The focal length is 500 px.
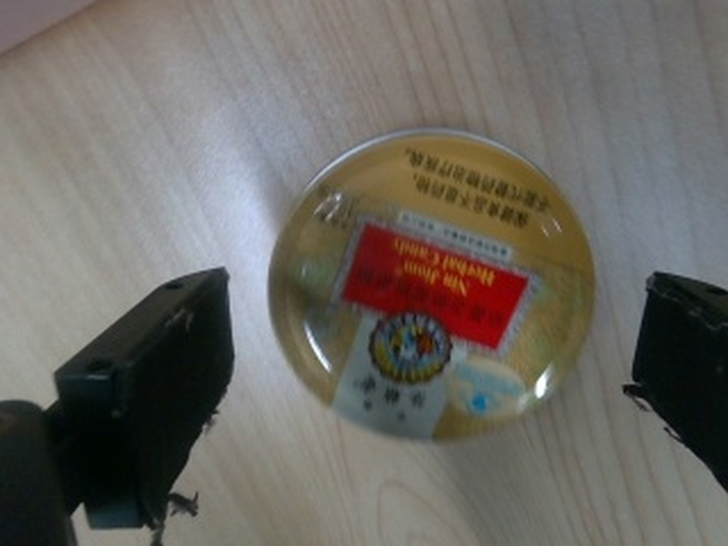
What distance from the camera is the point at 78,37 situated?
0.120m

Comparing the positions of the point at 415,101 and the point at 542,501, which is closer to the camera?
the point at 415,101

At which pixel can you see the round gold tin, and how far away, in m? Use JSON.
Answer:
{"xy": [431, 280], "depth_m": 0.120}

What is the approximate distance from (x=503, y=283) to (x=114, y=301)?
10.7 cm

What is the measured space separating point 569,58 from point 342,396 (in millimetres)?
101

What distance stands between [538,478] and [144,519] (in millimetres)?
121

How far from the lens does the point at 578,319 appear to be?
0.122 m

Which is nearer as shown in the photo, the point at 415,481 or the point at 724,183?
the point at 724,183

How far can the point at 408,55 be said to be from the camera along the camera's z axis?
11.5 cm

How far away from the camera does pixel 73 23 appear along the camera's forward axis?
11.9cm

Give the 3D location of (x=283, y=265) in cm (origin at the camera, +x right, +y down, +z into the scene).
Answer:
(-2.0, -0.2, 12.5)

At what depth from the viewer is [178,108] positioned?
12.3 cm

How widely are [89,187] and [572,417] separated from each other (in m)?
0.148

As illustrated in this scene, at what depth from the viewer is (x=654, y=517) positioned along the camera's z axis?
0.152 m

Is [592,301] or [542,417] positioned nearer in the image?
[592,301]

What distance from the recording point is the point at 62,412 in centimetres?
6.3

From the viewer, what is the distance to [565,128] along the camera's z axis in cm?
11.8

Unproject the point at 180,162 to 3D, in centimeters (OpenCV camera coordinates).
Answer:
(-4.7, -2.8, 12.8)
